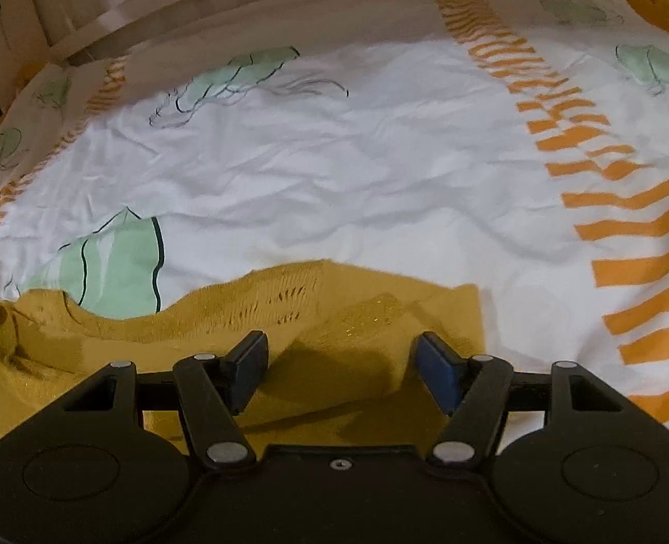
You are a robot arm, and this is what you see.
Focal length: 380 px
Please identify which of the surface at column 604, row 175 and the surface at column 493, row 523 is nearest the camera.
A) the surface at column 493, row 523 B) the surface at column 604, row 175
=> A
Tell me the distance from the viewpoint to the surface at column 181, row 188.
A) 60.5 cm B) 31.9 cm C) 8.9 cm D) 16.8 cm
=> B
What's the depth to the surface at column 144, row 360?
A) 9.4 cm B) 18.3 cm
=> B
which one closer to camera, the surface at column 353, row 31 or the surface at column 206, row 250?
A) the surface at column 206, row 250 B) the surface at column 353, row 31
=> A
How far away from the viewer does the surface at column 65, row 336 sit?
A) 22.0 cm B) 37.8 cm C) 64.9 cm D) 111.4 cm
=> A
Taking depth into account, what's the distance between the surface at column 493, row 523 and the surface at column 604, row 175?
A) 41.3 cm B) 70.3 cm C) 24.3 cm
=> C
